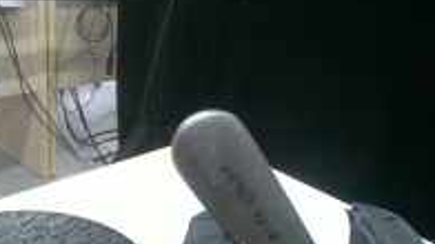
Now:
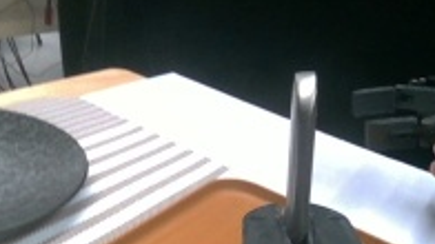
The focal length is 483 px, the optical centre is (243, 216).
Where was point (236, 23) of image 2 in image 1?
[294, 80]
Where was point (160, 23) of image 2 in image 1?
[218, 76]
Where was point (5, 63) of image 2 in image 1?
[66, 111]
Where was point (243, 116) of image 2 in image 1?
[311, 208]
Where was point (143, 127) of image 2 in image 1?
hidden
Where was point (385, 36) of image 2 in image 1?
out of view
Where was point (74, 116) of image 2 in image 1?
[140, 213]
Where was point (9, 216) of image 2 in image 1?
out of view
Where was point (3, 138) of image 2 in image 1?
out of view
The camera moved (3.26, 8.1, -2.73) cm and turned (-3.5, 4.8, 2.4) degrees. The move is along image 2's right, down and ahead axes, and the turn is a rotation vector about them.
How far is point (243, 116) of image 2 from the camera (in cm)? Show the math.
Same point in image 1: (311, 208)
Lens distortion: small
Without the rotation = (311, 208) rotated by (3.5, -4.8, -2.4) degrees = (269, 177)
Shift in y = 177 - 116 = 61 px
Pixels from centre = 177 - 216 = -39 px
Depth = (focal length * move down - pixels from centre * move ahead) / shift = (483 * 8.1 - (-39) * (-2.73)) / 61 = (3912.3 - 106.47) / 61 = 3805.83 / 61 = 62.4 cm
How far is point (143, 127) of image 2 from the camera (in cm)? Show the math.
Same point in image 1: hidden, so can't triangulate
Depth ~ 53.3 cm
